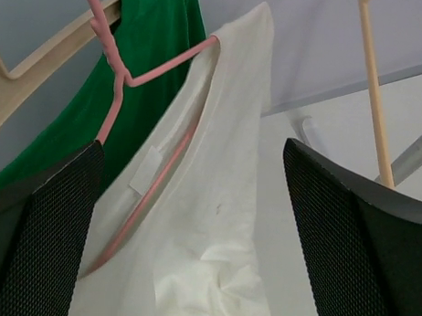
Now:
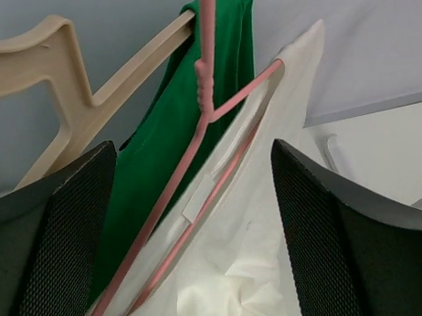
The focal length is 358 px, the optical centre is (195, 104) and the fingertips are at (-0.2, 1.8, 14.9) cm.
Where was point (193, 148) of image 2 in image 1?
[114, 110]
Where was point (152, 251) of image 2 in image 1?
[101, 218]
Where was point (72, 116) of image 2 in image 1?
out of view
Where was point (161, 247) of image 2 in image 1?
[109, 216]
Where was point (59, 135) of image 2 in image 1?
out of view
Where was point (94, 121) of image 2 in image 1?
[16, 94]
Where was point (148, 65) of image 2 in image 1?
[75, 42]
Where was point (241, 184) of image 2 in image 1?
[198, 160]
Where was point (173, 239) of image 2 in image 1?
[123, 211]
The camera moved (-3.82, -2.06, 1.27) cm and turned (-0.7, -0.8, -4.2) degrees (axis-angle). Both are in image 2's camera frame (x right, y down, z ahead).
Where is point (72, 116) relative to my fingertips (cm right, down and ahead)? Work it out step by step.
Same point in image 1: out of view, so can't triangulate
Depth ≈ 14.3 cm
Right of the camera = (x - centre x) × depth / focal length = (72 - 195) × 14.3 / 358 = -4.9 cm
Down from the camera = (y - centre y) × depth / focal length = (116 - 104) × 14.3 / 358 = 0.5 cm
Offset = (right, down, depth) - fingertips = (-4.9, 0.5, 14.3) - (-0.2, 1.8, 14.9) = (-4.7, -1.3, -0.6) cm
Would closing now pinch that exact spot? maybe
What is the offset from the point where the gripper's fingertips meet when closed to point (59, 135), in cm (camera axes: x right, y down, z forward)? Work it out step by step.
Same point in image 1: out of view, so can't triangulate
Depth ≈ 14.6 cm
Right of the camera = (x - centre x) × depth / focal length = (59 - 195) × 14.6 / 358 = -5.5 cm
Down from the camera = (y - centre y) × depth / focal length = (135 - 104) × 14.6 / 358 = 1.3 cm
Offset = (right, down, depth) - fingertips = (-5.5, 1.3, 14.6) - (-0.2, 1.8, 14.9) = (-5.3, -0.5, -0.3) cm
Would closing now pinch that exact spot? no
